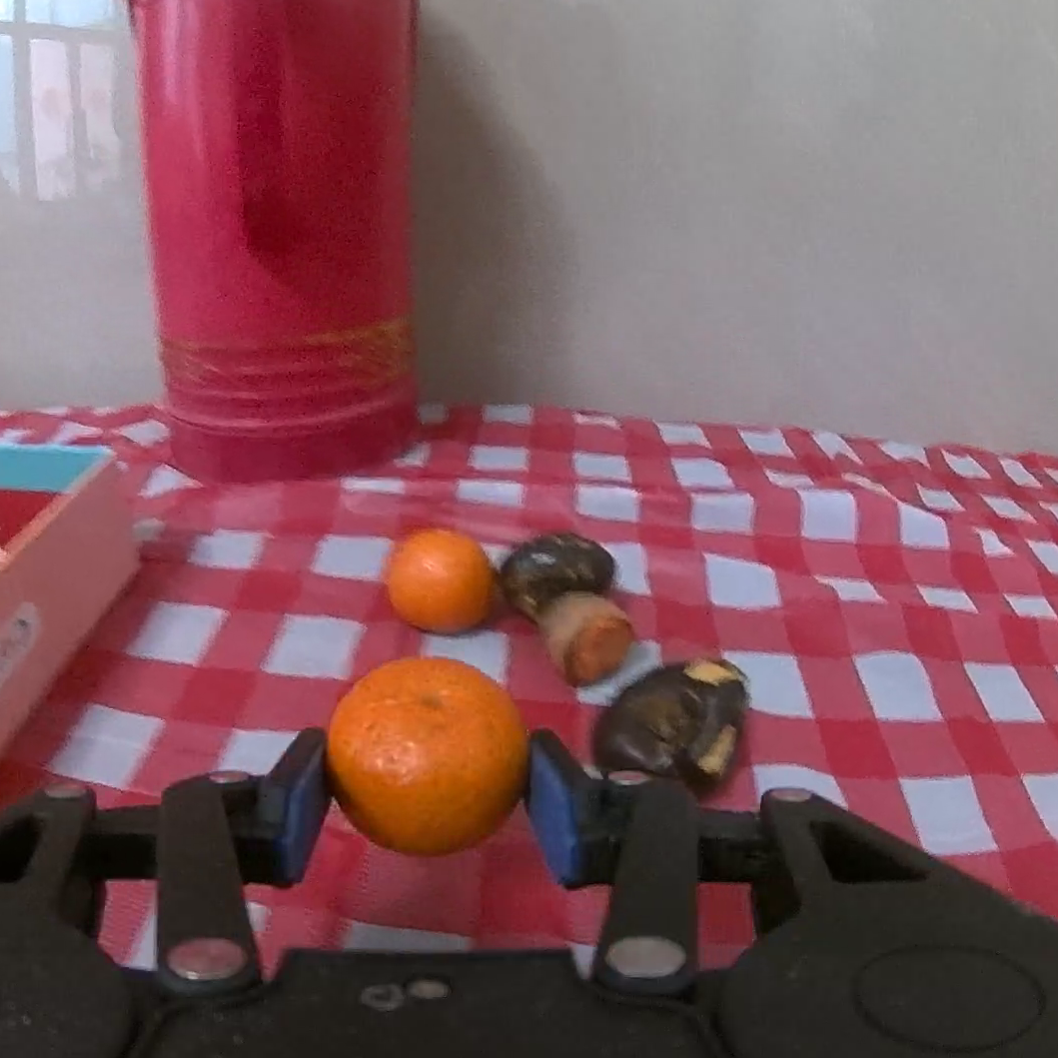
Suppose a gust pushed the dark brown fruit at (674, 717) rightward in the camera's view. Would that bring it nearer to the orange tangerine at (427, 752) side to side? No
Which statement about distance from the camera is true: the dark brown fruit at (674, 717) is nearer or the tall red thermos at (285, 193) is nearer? The dark brown fruit is nearer
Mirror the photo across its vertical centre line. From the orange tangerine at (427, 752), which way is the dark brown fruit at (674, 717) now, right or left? Left
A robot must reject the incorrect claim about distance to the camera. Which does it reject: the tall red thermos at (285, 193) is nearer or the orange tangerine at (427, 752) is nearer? The tall red thermos is nearer
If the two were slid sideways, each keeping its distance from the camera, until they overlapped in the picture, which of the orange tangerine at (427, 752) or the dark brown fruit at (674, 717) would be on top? The orange tangerine
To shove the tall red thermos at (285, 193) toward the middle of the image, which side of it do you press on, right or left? Left
